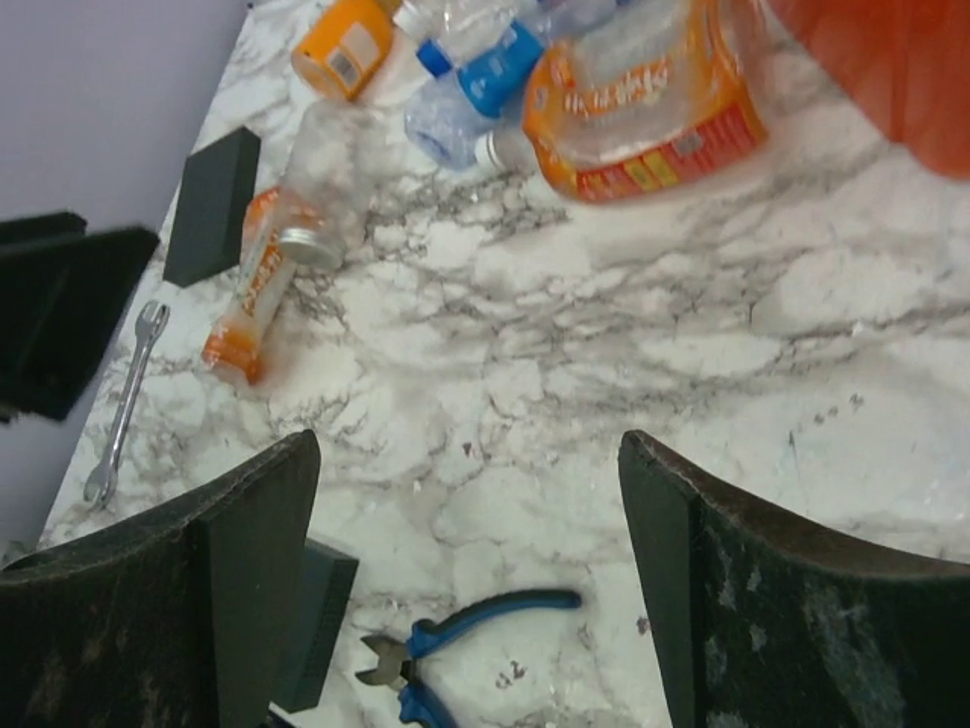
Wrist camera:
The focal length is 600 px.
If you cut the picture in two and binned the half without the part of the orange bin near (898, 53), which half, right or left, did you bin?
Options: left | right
left
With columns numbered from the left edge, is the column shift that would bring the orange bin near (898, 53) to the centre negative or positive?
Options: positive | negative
negative
